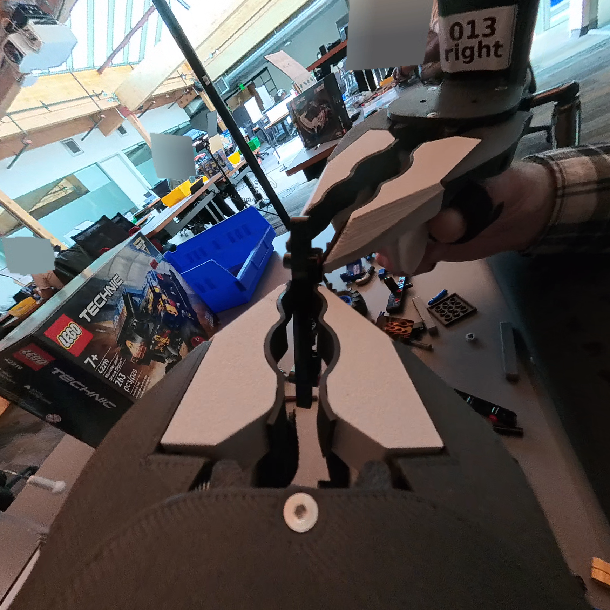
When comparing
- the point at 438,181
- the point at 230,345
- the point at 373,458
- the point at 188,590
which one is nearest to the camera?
the point at 188,590

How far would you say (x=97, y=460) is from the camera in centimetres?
5.9

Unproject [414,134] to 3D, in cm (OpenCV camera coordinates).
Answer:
(6.5, -10.1, 17.3)

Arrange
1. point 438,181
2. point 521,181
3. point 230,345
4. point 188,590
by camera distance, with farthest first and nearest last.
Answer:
point 521,181 > point 438,181 > point 230,345 > point 188,590

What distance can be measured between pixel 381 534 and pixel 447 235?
14.8cm

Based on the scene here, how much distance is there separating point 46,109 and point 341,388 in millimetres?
7657

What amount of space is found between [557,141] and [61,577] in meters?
0.560

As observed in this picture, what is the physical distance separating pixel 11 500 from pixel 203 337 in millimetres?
1179

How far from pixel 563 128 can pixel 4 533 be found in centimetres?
91.0

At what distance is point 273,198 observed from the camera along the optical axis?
1554 millimetres

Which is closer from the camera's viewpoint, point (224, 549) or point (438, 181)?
point (224, 549)

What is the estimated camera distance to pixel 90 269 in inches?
13.12

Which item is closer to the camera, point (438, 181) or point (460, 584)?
point (460, 584)

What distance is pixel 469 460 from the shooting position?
6.0 centimetres

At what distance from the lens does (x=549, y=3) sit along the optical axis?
3.345m

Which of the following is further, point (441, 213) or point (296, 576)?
point (441, 213)

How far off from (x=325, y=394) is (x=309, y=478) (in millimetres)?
187

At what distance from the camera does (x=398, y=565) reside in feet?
0.137

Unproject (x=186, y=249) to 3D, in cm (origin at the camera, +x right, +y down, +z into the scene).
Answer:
(-28.8, -13.5, 69.4)

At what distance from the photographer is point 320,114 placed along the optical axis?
1.539m

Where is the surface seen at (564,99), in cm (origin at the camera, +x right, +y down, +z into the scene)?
(33.5, -26.4, 37.6)

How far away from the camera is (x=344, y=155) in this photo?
0.547ft

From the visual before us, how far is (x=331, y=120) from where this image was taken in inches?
59.41
